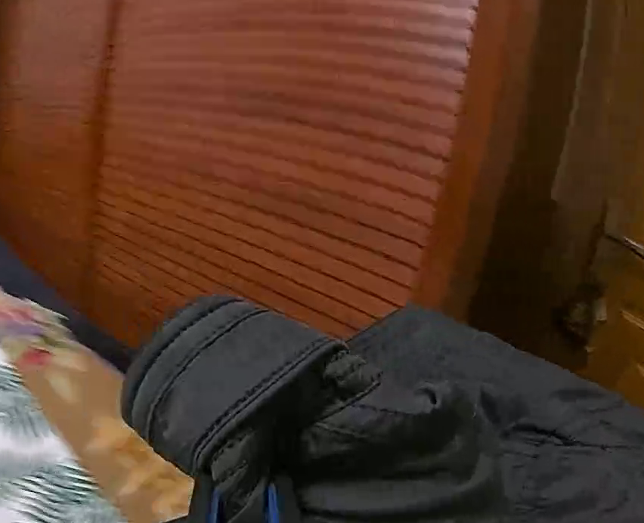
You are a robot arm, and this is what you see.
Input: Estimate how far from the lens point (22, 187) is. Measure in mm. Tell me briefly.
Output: The camera depth at point (22, 187) is 1056 millimetres.
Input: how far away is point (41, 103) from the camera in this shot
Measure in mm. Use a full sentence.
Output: In this image, the depth of point (41, 103) is roughly 953 millimetres.
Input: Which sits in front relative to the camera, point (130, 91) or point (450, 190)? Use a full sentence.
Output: The nearer to the camera, of point (130, 91) and point (450, 190), is point (450, 190).
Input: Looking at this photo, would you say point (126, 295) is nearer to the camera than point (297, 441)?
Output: No.
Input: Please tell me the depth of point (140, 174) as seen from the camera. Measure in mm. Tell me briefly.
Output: In camera coordinates, point (140, 174) has a depth of 759 millimetres.
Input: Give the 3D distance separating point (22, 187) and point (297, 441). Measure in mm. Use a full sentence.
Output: In the real scene, point (22, 187) and point (297, 441) are separated by 1253 millimetres, point to point.
